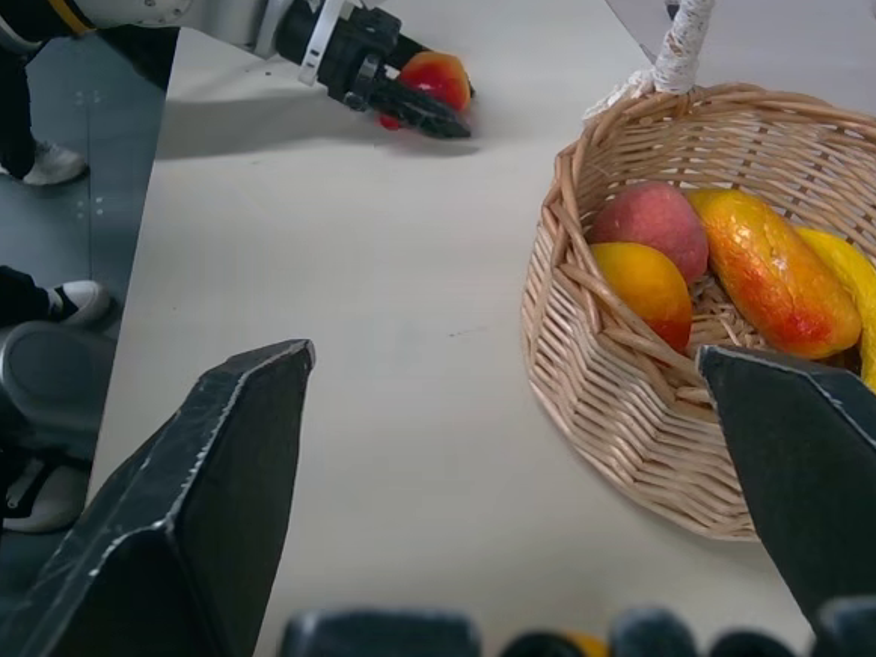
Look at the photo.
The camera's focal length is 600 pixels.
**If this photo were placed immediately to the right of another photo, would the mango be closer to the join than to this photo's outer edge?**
No

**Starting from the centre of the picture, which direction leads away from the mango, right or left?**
Left

